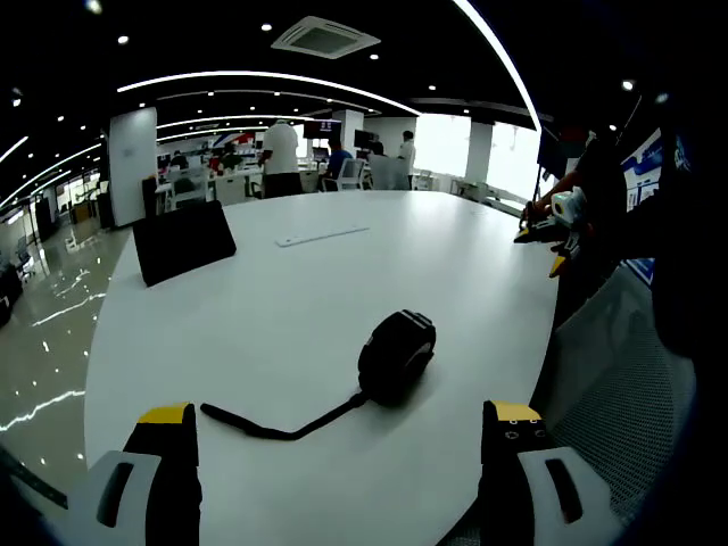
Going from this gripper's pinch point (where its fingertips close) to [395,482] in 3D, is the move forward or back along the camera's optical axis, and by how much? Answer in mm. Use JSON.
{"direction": "forward", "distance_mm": 40}

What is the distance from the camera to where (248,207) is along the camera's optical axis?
2.766 feet

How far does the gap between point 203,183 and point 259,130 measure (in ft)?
14.736

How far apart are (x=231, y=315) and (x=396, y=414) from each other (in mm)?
261

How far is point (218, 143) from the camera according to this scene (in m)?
4.784

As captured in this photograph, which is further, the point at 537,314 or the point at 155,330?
the point at 537,314

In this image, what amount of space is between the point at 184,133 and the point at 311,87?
3.719 m

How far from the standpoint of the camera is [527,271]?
0.536 m

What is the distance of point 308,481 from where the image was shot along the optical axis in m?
0.153

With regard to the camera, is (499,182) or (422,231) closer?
(422,231)

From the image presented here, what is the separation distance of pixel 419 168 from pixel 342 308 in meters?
6.751

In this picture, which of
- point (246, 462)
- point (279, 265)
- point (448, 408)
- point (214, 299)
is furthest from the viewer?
point (279, 265)

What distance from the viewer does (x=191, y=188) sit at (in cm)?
247.1

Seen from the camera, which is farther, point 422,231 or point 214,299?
point 422,231

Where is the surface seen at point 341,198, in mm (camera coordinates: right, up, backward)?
(-47, 379, -1004)

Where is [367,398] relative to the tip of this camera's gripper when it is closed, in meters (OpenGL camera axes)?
(0.012, -0.059, -0.116)

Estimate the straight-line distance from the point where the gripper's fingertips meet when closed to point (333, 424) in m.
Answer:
0.119

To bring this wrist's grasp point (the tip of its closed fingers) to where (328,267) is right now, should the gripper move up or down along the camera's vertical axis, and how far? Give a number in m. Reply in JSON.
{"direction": "up", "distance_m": 0.093}

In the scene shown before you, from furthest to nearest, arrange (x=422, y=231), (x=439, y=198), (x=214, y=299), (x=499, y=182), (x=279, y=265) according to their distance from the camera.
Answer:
(x=499, y=182) > (x=439, y=198) > (x=422, y=231) > (x=279, y=265) > (x=214, y=299)

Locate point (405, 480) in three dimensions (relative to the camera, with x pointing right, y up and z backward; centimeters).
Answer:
(4.6, -17.0, -15.7)

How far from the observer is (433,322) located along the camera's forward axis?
34.4 cm

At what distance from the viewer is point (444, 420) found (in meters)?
0.210

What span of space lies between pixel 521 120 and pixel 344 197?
575.4cm

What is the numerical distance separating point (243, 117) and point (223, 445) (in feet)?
24.362

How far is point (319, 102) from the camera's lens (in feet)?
17.200

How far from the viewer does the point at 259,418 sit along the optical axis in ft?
0.657

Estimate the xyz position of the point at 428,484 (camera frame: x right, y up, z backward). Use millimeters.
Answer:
(67, -175, -152)
